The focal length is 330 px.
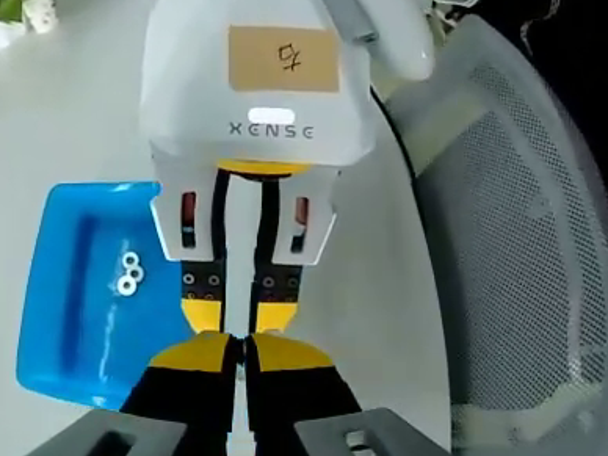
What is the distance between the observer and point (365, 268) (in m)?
0.285

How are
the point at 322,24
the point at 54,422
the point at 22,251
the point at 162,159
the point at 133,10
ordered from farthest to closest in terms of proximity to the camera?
the point at 133,10
the point at 22,251
the point at 54,422
the point at 162,159
the point at 322,24

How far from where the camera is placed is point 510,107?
0.267 meters

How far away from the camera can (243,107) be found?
6.8cm

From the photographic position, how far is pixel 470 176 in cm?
31.5

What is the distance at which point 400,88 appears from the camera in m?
0.366

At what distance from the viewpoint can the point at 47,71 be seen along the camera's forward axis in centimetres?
32.6

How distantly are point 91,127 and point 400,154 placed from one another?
0.345 meters

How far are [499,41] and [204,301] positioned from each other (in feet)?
1.109

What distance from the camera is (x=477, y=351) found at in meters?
0.264

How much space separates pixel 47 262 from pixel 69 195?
0.195 ft

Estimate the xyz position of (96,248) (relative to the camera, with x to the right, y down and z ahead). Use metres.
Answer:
(-0.177, 0.023, 0.246)

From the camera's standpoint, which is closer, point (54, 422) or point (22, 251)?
point (54, 422)

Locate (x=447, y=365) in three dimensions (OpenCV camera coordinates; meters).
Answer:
(0.146, 0.137, 0.286)

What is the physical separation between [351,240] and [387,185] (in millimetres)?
74

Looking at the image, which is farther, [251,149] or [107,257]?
[107,257]

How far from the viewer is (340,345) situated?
0.835 ft

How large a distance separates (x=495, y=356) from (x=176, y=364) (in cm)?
27.7

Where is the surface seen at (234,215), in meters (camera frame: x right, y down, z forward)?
(-0.061, -0.011, 0.286)

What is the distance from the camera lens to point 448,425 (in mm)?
236

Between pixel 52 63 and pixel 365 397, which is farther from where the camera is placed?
pixel 52 63

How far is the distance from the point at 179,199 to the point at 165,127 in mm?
73

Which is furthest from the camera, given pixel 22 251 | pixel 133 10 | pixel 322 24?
pixel 133 10
